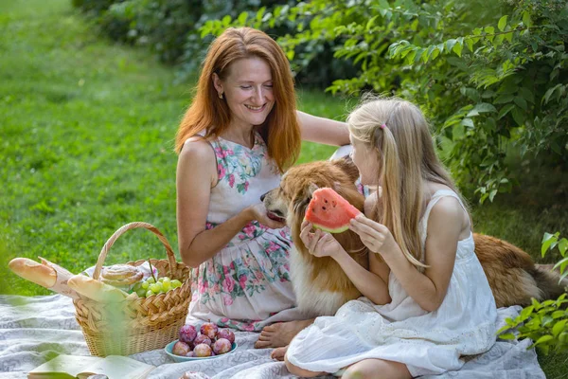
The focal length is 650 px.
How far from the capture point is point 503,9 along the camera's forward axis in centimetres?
402

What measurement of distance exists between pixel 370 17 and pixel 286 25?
5.19 m

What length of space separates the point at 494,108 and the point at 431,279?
1.30m

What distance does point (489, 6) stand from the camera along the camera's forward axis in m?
4.12

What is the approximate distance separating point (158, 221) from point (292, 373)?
3171 millimetres

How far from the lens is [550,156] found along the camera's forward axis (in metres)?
5.16

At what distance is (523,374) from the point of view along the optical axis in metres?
3.15

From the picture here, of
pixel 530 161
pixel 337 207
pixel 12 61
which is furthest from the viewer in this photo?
pixel 12 61

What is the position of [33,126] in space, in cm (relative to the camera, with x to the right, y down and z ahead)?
(-343, -86, 894)

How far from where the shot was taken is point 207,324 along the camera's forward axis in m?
3.65

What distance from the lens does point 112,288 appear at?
3.24m

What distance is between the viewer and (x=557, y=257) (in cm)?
452

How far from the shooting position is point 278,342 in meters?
3.63

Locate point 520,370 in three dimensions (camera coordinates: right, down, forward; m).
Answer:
(1.14, 0.88, 3.16)

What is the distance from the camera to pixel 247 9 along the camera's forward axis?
10.3m

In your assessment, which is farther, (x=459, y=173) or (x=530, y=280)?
(x=459, y=173)

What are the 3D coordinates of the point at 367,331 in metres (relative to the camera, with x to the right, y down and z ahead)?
(0.40, 0.68, 3.13)

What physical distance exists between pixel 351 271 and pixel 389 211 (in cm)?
37

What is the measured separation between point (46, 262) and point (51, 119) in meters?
6.28

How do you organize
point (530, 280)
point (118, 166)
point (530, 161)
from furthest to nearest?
point (118, 166) > point (530, 161) > point (530, 280)

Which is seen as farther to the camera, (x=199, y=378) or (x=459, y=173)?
(x=459, y=173)

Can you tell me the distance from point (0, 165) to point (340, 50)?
15.0ft

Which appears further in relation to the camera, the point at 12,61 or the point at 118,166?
the point at 12,61
